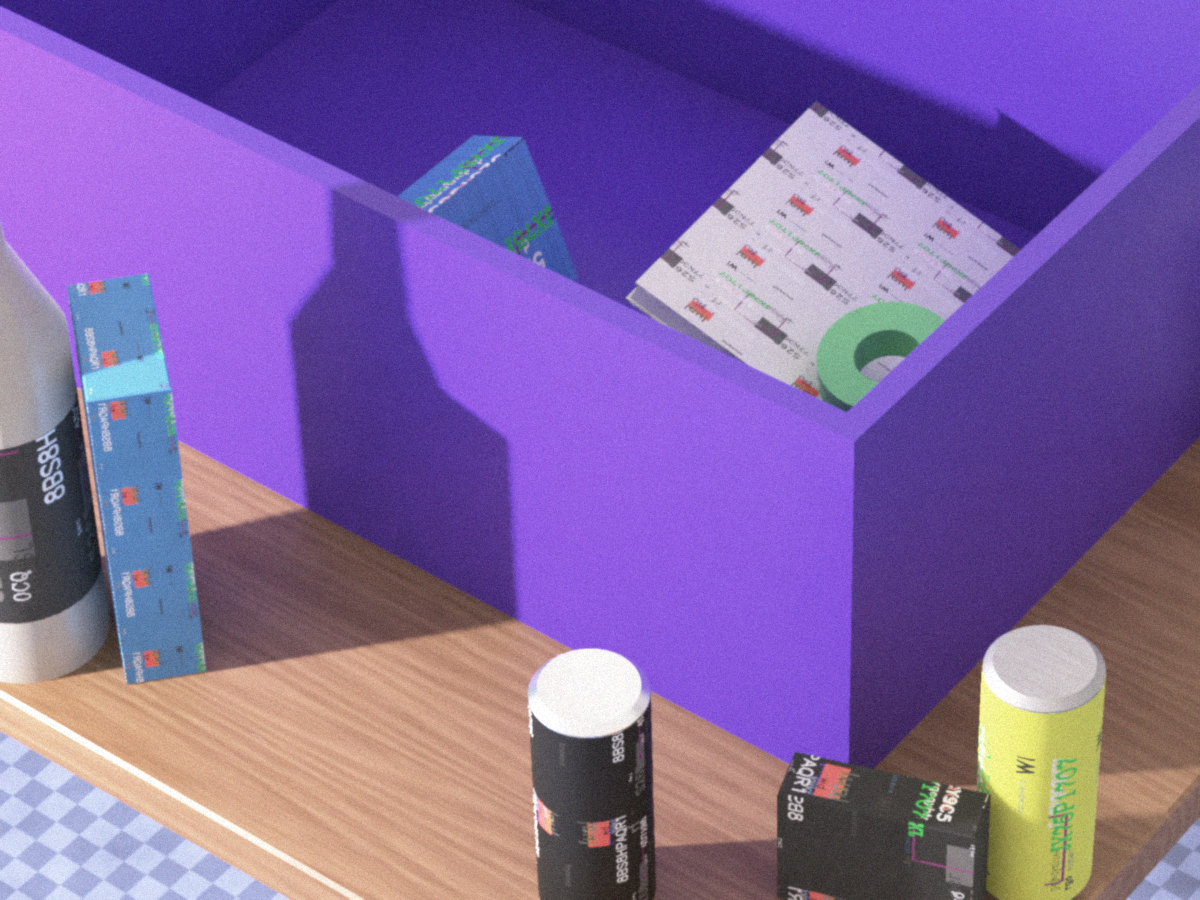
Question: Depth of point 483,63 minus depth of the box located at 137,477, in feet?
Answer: 1.4 feet

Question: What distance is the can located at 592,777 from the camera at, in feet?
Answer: 6.1 feet

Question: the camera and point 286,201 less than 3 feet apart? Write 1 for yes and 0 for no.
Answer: 0

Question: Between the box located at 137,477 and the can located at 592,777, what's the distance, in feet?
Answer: 0.9 feet

